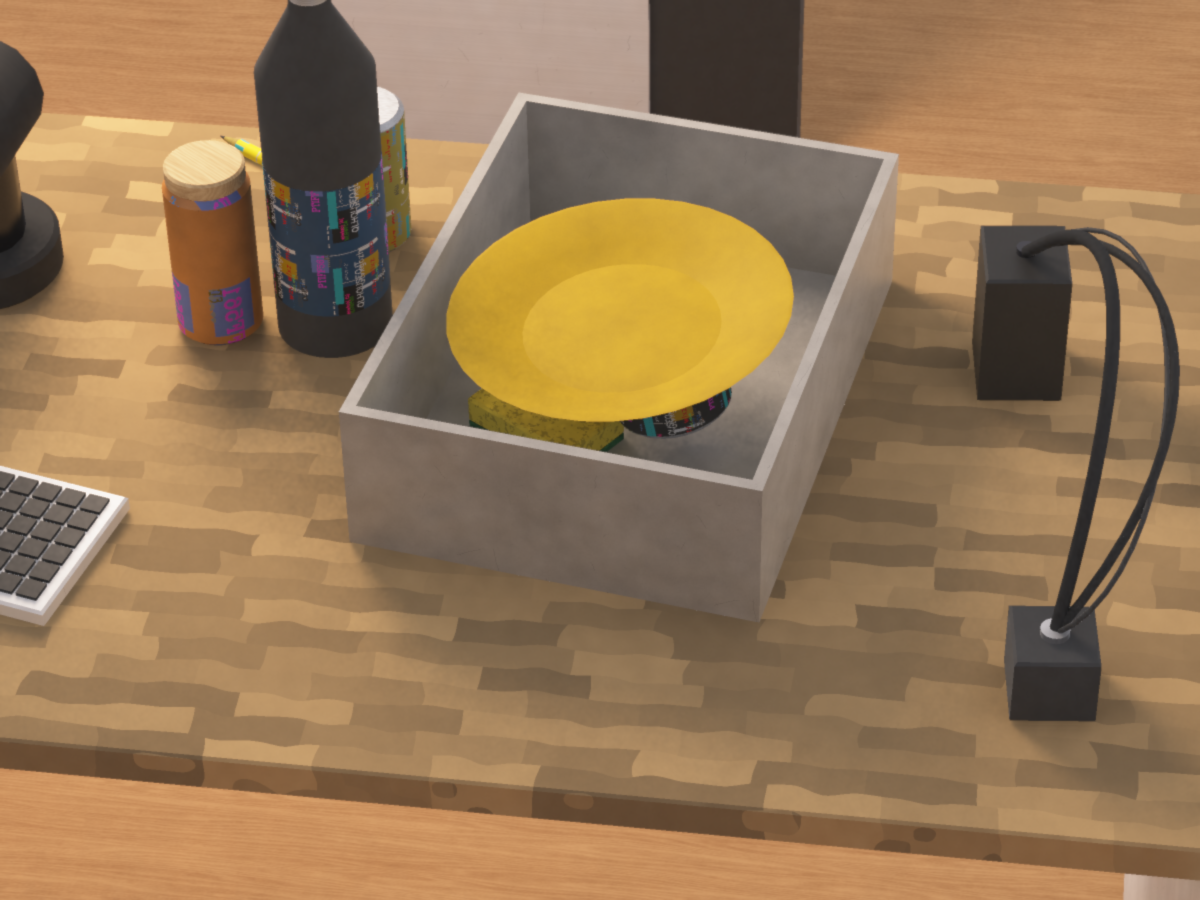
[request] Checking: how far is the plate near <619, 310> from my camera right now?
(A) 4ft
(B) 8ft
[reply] B
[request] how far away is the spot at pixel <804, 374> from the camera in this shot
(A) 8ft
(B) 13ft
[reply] A
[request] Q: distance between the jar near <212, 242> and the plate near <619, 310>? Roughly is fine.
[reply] 1ft
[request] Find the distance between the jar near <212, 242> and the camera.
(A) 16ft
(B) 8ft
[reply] B
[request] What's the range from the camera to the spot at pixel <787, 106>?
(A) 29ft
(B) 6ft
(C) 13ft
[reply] C
